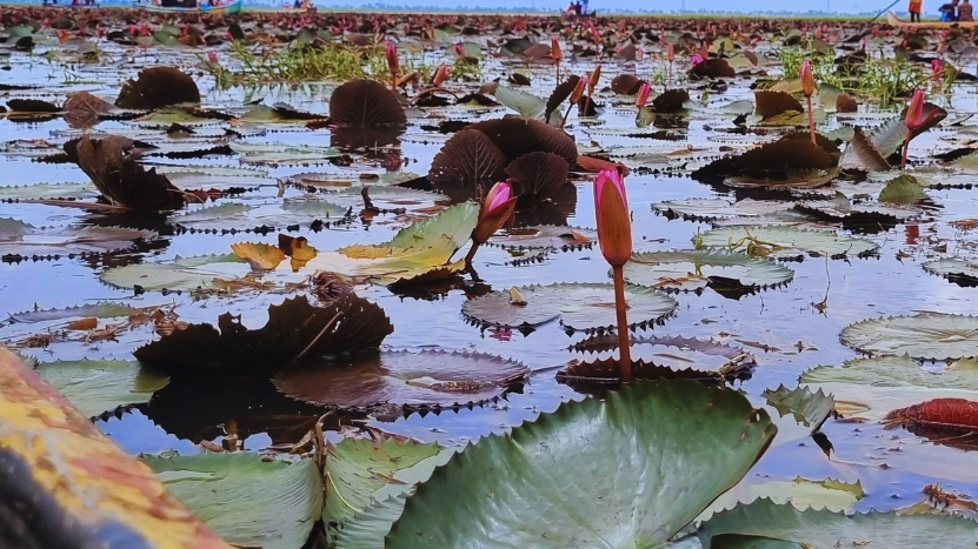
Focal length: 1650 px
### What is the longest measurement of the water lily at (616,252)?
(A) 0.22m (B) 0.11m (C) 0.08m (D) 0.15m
(D) 0.15m

